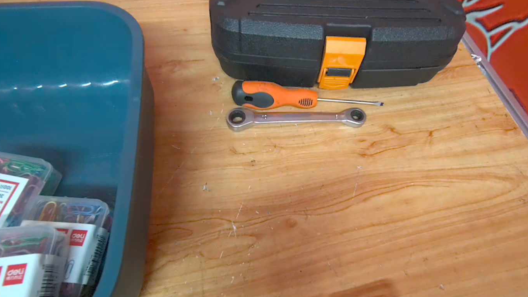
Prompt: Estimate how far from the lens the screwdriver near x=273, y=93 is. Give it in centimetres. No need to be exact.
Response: 25cm

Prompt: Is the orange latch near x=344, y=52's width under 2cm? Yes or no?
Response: no

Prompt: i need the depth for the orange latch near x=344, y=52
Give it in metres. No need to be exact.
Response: 0.23m

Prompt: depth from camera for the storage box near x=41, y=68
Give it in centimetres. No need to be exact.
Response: 24cm

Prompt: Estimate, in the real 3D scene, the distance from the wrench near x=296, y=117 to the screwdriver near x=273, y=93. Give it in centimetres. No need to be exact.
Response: 3cm

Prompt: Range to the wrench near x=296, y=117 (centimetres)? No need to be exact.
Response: 26cm

